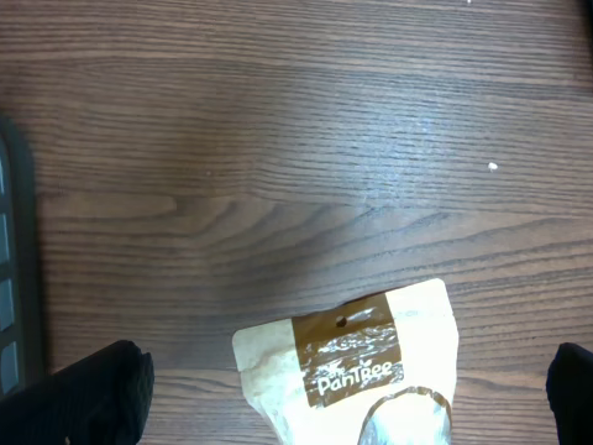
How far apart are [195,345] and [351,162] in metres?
0.17

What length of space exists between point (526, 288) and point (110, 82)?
1.049ft

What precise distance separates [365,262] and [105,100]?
0.20 meters

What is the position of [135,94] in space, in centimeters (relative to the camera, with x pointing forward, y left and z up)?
(26.7, 10.2, 8.2)

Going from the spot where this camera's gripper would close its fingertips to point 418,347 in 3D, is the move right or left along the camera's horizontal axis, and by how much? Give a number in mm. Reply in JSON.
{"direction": "right", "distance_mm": 77}

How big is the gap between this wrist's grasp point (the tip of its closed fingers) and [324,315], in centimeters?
19.1

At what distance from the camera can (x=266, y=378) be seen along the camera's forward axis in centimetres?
27.3

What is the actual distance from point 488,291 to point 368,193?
4.54 inches

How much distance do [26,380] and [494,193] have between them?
1.057 ft

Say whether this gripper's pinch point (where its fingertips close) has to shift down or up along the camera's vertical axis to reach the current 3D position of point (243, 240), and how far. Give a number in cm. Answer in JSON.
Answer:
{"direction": "up", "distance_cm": 2.2}

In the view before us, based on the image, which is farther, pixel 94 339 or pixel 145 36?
pixel 94 339

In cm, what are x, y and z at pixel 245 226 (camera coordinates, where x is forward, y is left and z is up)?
(27.8, 3.4, -0.3)

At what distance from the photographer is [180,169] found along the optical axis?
273 mm

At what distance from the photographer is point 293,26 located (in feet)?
0.85

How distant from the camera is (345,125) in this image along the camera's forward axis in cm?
26.7

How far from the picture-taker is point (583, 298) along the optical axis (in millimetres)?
281

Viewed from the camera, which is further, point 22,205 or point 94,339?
point 94,339

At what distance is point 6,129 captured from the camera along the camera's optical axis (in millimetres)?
270

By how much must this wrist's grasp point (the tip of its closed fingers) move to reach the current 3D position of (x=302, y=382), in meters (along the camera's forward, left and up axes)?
(0.174, 0.004, -0.073)

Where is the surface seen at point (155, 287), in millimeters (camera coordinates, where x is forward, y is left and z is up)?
(285, 96, -44)

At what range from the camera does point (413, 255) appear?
27.9 centimetres

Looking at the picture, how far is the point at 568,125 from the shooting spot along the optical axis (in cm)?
26.4

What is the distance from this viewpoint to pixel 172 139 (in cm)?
27.1

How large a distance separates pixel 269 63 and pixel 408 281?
0.576 ft
